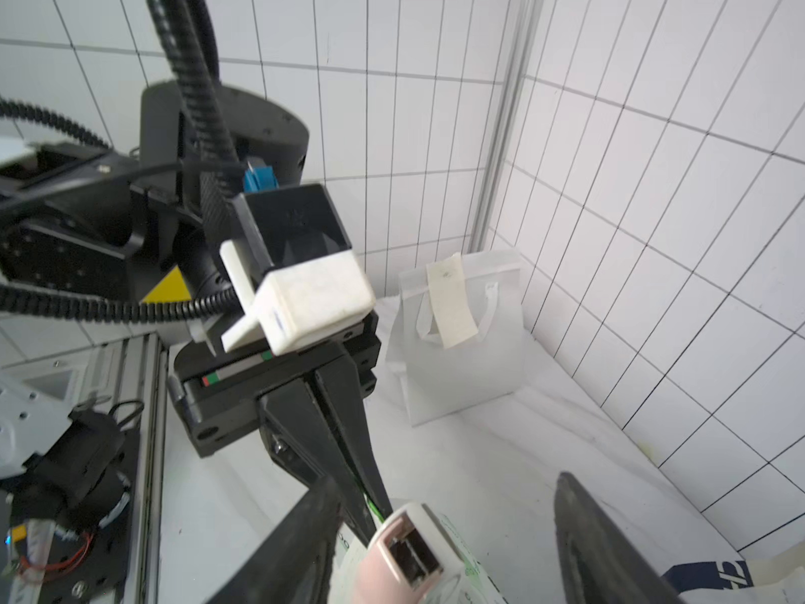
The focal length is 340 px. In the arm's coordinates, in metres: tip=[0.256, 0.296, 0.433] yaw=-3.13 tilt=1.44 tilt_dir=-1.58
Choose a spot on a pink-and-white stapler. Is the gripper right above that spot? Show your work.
Pink-and-white stapler: pixel (407, 559)
Where the gripper would land: (422, 565)
Gap right in the picture ≈ -0.005 m
Gap up in the picture ≈ 0.002 m
Picture right, in the arm's axes = (cos(yaw), sin(yaw)) = (cos(-3.13), sin(-3.13)) = (-1.000, -0.012)
Picture up, in the arm's axes = (-sin(yaw), cos(yaw)) = (0.012, -1.000)
Move = gap right × picture right + gap up × picture up = -0.005 × (-1.000, -0.012) + 0.002 × (0.012, -1.000) = (0.005, -0.002) m
Target = tip + move = (0.256, 0.296) + (0.005, -0.002) = (0.261, 0.294) m
Length of the move = √(0.005² + (-0.002)²) = 0.005 m
Lined up (within 0.02 m)? 0.005 < 0.02, so yes
